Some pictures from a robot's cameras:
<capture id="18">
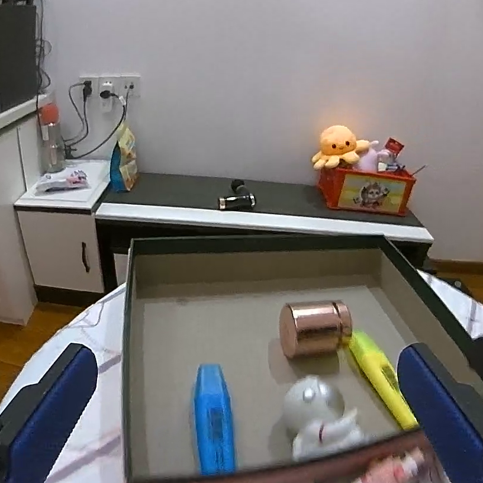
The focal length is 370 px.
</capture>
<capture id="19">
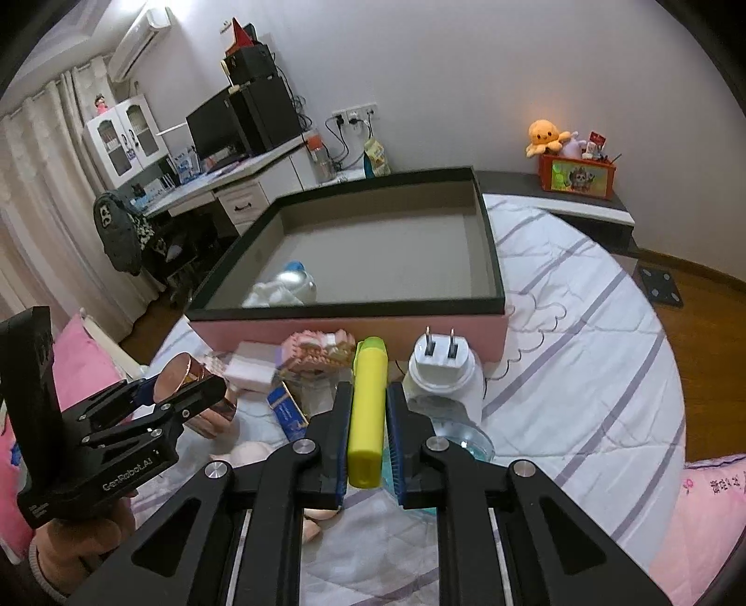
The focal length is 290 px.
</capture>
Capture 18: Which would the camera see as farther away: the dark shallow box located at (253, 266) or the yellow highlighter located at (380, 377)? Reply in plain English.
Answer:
Checking the dark shallow box located at (253, 266) against the yellow highlighter located at (380, 377), the farther from the camera turns out to be the dark shallow box.
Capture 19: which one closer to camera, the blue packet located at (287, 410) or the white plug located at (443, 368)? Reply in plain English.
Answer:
When the blue packet located at (287, 410) and the white plug located at (443, 368) are compared by distance to the camera, the closer is the white plug.
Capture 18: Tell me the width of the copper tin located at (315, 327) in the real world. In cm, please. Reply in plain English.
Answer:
Side to side, the width of the copper tin located at (315, 327) is about 6.1 cm.
